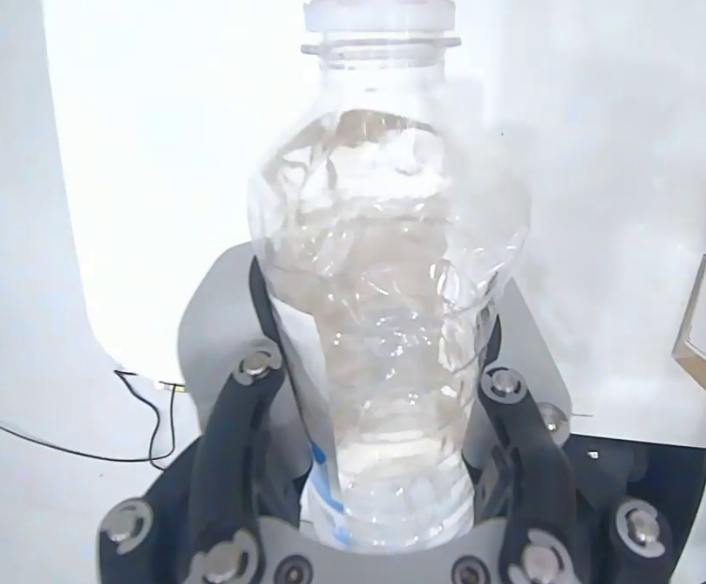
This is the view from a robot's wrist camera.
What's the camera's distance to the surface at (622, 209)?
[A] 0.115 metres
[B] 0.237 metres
[B]
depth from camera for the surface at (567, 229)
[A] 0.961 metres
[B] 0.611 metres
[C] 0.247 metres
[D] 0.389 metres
[C]
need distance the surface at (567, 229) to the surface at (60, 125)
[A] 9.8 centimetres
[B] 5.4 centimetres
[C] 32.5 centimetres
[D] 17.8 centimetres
[C]
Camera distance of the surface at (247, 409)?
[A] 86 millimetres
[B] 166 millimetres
[A]
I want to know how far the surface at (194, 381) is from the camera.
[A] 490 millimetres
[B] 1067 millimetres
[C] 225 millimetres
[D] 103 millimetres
[D]
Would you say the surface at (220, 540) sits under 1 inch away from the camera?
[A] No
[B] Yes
[A]
